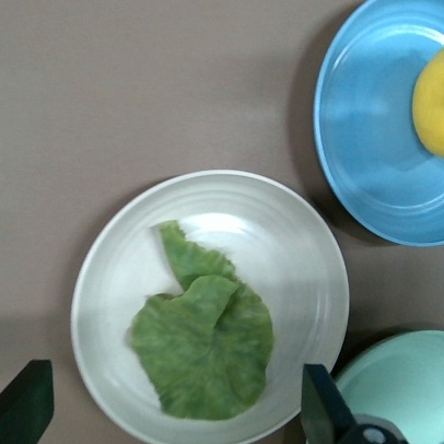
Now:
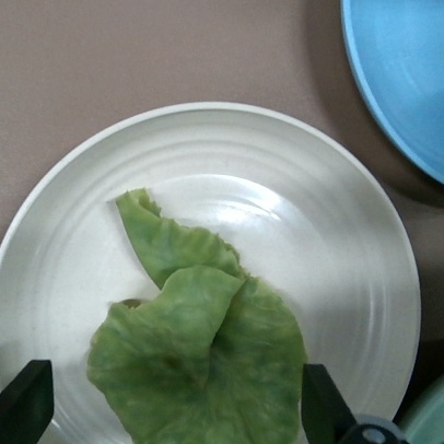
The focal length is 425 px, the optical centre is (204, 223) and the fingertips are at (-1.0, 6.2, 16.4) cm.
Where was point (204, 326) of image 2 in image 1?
[212, 314]
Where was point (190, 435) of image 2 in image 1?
[195, 386]
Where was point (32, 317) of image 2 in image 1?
[96, 302]
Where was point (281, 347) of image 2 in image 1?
[258, 330]
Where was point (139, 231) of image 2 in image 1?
[173, 249]
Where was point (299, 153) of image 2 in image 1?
[280, 204]
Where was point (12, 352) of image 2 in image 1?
[84, 325]
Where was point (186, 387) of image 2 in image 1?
[195, 354]
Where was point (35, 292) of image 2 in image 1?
[99, 285]
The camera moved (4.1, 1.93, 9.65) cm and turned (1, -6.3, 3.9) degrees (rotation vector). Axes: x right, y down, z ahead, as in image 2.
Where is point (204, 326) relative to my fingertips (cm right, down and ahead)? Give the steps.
Same point in image 1: (212, 314)
Lens distortion: small
Corrected for the turn = (212, 314) rotated by (-1, 6.3, -3.9) degrees = (266, 320)
Disparity in x = 266 - 204 = 62 px
Pixels from centre = 266 - 204 = 62 px
Depth = (focal length × move right - pixels from centre × move ahead) / disparity = (425 × 4.1 - 62 × 9.65) / 62 = (1742.5 - 598.3) / 62 = 1144.2 / 62 = 18.5 cm
Right of the camera = (x - centre x) × depth / focal length = (204 - 204) × 18.5 / 425 = 0.0 cm
Down from the camera = (y - centre y) × depth / focal length = (326 - 223) × 18.5 / 425 = 4.5 cm
Offset = (right, down, depth) - fingertips = (0.0, 4.5, 18.5) - (-1.0, 6.2, 16.4) = (1.0, -1.7, 2.1) cm
Between the fingers? no
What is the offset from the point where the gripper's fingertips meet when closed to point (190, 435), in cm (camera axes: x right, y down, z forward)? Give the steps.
Same point in image 1: (195, 386)
Lens distortion: small
Corrected for the turn = (195, 386) rotated by (-1, 6.3, -3.9) degrees = (253, 394)
Disparity in x = 253 - 190 = 63 px
Pixels from centre = 253 - 204 = 49 px
Depth = (focal length × move right - pixels from centre × move ahead) / disparity = (425 × 4.1 - 49 × 9.65) / 63 = (1742.5 - 472.85) / 63 = 1269.65 / 63 = 20.2 cm
Right of the camera = (x - centre x) × depth / focal length = (190 - 204) × 20.2 / 425 = -0.7 cm
Down from the camera = (y - centre y) × depth / focal length = (435 - 223) × 20.2 / 425 = 10.1 cm
Offset = (right, down, depth) - fingertips = (-0.7, 10.1, 20.2) - (-1.0, 6.2, 16.4) = (0.3, 3.9, 3.8) cm
Between the fingers? no
